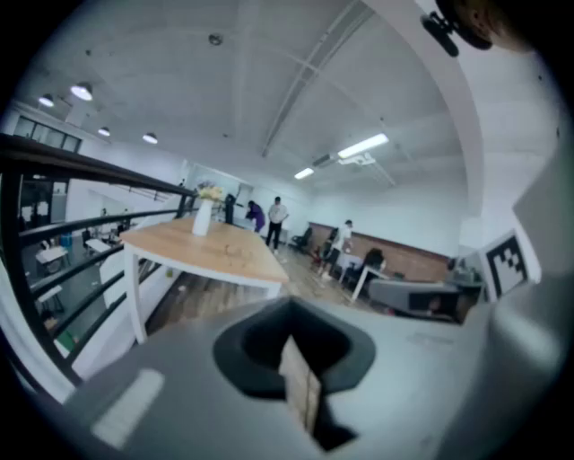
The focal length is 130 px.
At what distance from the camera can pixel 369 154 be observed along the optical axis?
7.541 feet

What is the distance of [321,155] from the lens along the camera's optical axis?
4024 mm

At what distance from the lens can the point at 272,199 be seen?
5.694m

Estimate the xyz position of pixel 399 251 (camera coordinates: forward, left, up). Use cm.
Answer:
(239.9, -243.5, -46.9)

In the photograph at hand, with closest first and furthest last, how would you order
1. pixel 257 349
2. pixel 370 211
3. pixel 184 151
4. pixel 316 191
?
pixel 257 349, pixel 370 211, pixel 184 151, pixel 316 191

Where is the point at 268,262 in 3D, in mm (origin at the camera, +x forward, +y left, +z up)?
(761, 106, -193)

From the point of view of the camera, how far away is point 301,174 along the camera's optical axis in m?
4.785

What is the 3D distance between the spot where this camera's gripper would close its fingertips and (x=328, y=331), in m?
0.049

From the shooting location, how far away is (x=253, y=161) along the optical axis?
5.147m

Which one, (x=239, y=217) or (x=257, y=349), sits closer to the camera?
(x=257, y=349)

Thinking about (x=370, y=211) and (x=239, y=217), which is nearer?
(x=239, y=217)

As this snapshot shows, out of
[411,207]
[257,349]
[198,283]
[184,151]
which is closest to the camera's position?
[257,349]

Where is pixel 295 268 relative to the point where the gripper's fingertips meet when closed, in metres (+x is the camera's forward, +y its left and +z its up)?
(3.088, -0.200, -0.891)

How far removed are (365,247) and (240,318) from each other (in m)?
3.840

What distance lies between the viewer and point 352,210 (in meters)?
4.026

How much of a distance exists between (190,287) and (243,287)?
0.663 metres

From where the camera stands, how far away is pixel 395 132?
1751 millimetres

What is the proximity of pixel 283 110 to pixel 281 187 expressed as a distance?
339.0cm

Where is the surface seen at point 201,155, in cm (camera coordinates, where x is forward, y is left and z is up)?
(420.4, 322.4, 277.4)

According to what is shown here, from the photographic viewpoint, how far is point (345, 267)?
10.029 feet

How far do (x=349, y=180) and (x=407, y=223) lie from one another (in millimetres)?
2692

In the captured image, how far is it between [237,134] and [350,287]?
18.469 feet

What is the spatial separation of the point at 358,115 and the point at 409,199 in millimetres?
2157

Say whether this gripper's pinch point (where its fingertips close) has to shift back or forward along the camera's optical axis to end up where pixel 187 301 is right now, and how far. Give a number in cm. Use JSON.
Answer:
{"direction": "forward", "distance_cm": 91.3}

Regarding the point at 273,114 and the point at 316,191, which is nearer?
the point at 273,114

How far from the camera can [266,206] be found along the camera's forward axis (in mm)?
5667

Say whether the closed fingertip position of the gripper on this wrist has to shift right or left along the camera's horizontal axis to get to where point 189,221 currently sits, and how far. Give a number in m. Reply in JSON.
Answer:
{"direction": "left", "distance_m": 0.824}
